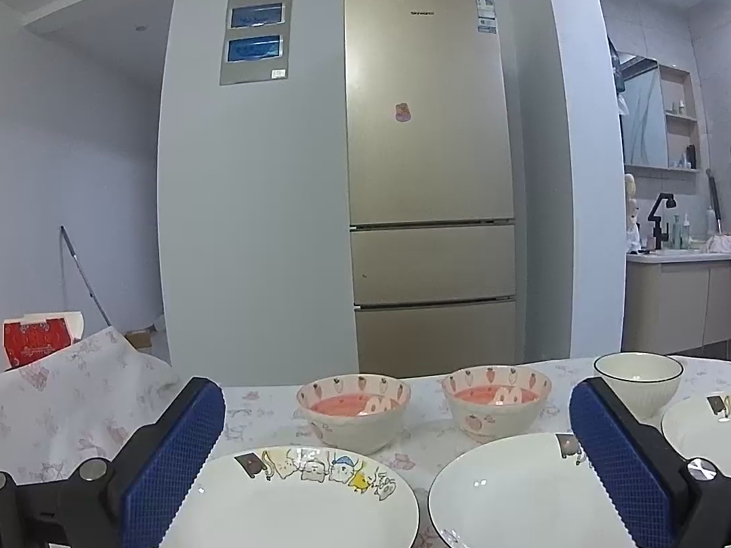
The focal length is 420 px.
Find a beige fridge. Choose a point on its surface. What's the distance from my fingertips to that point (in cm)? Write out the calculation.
Where the fingertips would meet: at (397, 368), depth ≈ 13.1 cm
Beige fridge: at (426, 112), depth ≈ 124.4 cm
Ahead = object depth - fingertip depth = 124.4 - 13.1 = 111.3 cm
Right of the fingertips ≈ 9.0 cm
Down from the fingertips ≈ -49.3 cm
Total distance = √(ahead² + right² + down²) = √(111.3² + 9.0² + (-49.3)²) = 122.1 cm
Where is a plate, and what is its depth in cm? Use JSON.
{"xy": [272, 528], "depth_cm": 28.3}
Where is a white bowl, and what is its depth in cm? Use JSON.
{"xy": [355, 402], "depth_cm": 47.3}
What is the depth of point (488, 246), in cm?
129.4
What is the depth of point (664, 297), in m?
1.422
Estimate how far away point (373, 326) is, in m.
1.288
